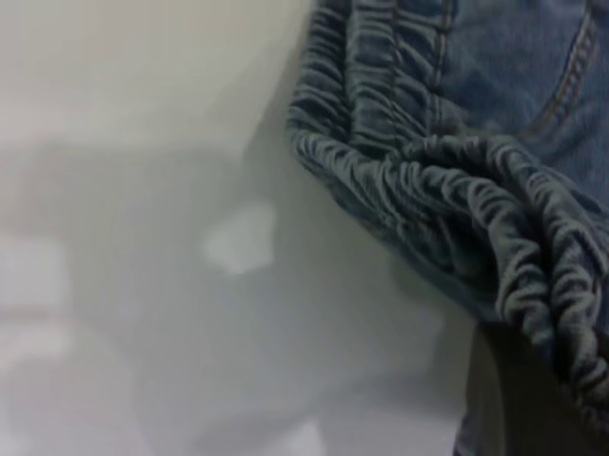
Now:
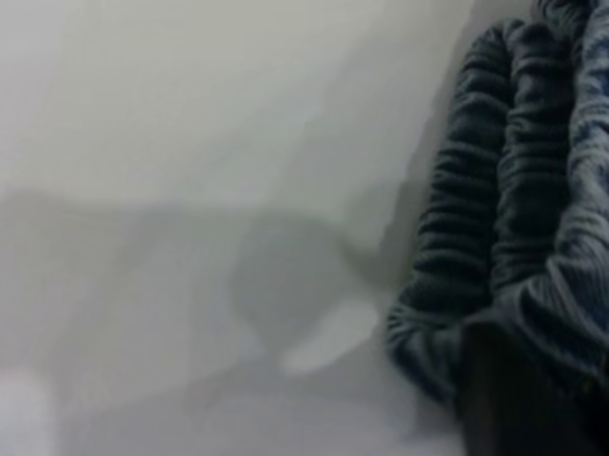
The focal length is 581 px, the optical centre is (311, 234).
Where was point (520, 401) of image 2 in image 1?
on the gripper
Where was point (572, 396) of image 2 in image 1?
on the gripper
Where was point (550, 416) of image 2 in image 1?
on the gripper
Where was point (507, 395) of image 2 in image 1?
on the gripper
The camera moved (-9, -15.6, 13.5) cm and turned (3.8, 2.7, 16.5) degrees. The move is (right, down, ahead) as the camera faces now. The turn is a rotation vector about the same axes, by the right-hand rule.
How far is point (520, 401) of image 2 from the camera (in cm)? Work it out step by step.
In image 1: it moves with the camera, so can't triangulate
Estimated depth ≈ 9.5 cm
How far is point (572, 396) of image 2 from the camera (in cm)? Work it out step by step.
In image 1: it moves with the camera, so can't triangulate
Estimated depth ≈ 10.6 cm
